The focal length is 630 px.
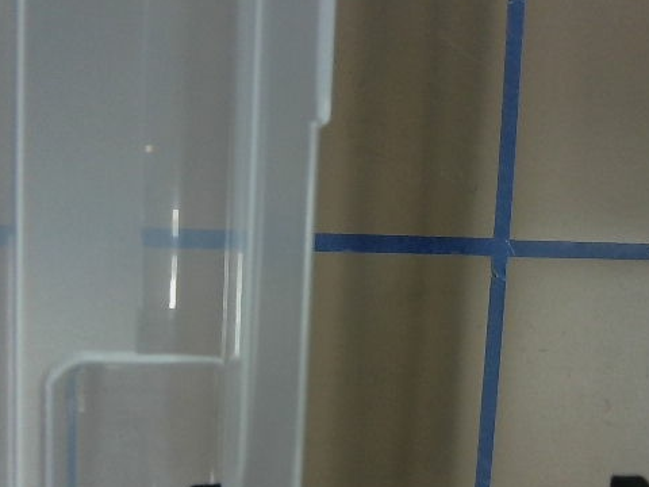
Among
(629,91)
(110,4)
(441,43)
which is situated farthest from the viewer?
(629,91)

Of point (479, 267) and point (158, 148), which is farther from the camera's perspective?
point (479, 267)

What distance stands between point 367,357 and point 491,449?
0.10 meters

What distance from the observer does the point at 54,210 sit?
0.31 metres

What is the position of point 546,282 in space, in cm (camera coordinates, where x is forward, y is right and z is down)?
(36.1, 13.1, 2.3)

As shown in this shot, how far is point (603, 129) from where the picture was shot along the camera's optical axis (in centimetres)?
35.9

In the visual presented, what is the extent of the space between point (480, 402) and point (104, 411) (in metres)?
0.21

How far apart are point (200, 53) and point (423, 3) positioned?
11.9 cm

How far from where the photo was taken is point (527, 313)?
361 millimetres

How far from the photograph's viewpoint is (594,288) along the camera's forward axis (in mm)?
367

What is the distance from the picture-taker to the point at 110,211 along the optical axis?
1.034ft

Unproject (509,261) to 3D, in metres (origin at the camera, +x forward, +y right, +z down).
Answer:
(0.356, 0.106, 0.010)

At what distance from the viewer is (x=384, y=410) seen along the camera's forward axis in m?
0.35

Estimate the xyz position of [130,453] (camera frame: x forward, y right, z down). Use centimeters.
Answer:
(32.7, -9.9, 10.8)

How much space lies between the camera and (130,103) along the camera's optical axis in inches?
12.30

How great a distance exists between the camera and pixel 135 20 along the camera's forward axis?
31.0cm

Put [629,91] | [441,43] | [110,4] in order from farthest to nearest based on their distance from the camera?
[629,91]
[441,43]
[110,4]

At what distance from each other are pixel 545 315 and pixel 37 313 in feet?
0.90

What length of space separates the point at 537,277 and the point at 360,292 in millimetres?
107

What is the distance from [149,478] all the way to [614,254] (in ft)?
0.96

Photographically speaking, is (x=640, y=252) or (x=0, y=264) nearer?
(x=0, y=264)

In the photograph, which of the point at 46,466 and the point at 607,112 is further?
the point at 607,112

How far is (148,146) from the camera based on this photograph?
0.32m
